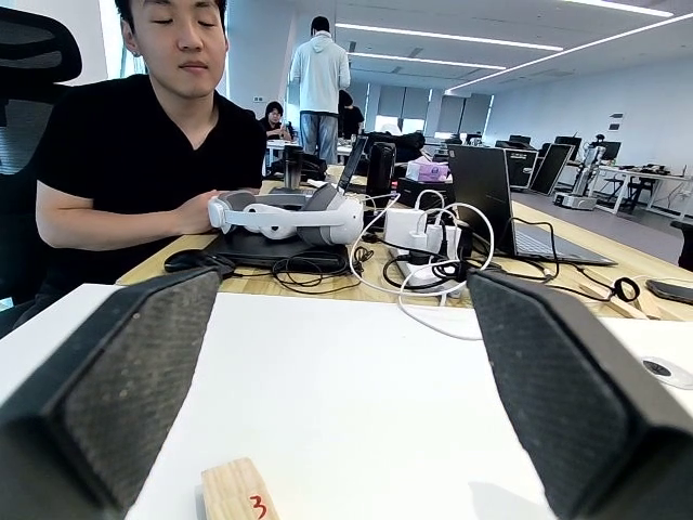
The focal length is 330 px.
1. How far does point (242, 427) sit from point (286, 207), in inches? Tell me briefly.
Measured in 3D, the distance from point (286, 207) to point (242, 427) is 18.4 inches.
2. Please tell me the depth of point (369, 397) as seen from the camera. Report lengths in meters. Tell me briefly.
Point (369, 397) is at a depth of 0.305 meters.
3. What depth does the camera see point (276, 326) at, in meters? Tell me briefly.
From the lens, point (276, 326) is about 0.398 meters away.
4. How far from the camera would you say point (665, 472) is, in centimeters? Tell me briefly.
The distance between the lens and point (665, 472) is 4.3 centimeters.
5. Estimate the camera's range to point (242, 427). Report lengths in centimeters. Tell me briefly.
In this image, the depth of point (242, 427) is roughly 26.4 centimeters.
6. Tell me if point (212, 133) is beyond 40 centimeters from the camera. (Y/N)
Y.
